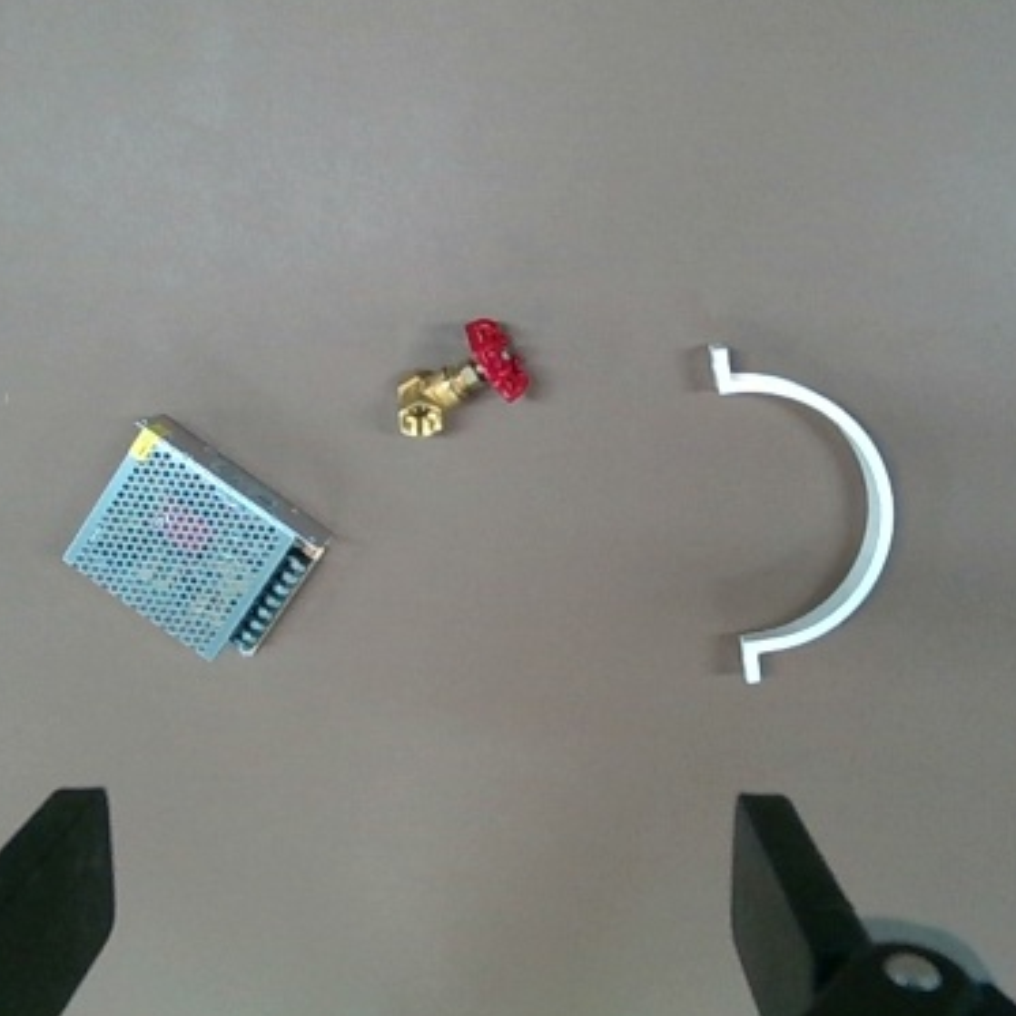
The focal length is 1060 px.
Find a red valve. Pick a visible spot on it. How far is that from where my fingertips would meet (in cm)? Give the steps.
Where the fingertips would meet: pixel (421, 852), depth ≈ 16.4 cm
Red valve: pixel (494, 358), depth ≈ 57.9 cm
Forward = object depth - fingertip depth = 57.9 - 16.4 = 41.5 cm
Right of the fingertips ≈ 1.4 cm
Down from the fingertips ≈ -11.4 cm
Total distance = √(forward² + right² + down²) = √(41.5² + 1.4² + (-11.4)²) = 43.1 cm
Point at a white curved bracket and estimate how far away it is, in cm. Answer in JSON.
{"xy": [851, 592], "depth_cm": 60.8}
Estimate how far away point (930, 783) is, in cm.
64.8
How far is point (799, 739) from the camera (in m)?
0.65
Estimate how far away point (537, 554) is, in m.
0.64
